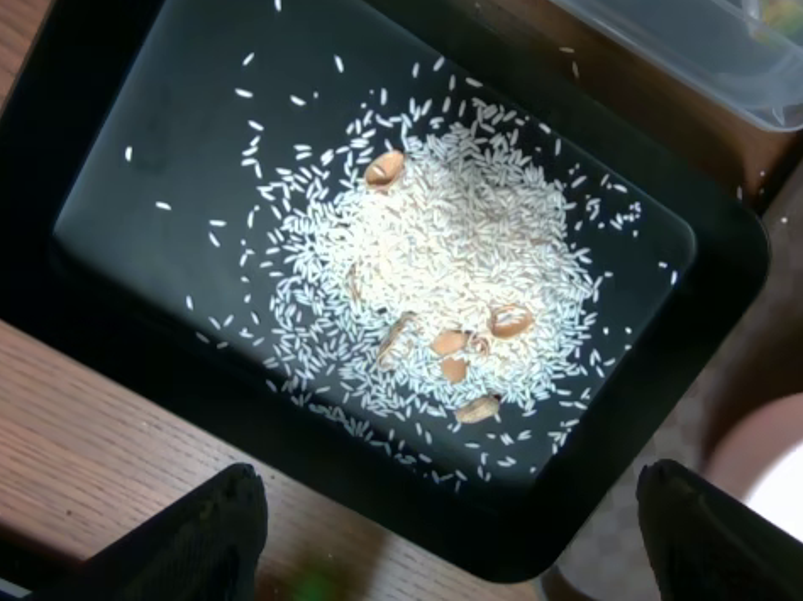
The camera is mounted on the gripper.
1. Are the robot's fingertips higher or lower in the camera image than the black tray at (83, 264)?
lower
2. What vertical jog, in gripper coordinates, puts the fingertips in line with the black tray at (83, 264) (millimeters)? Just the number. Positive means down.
21
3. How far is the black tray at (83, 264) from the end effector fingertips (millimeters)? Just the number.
221
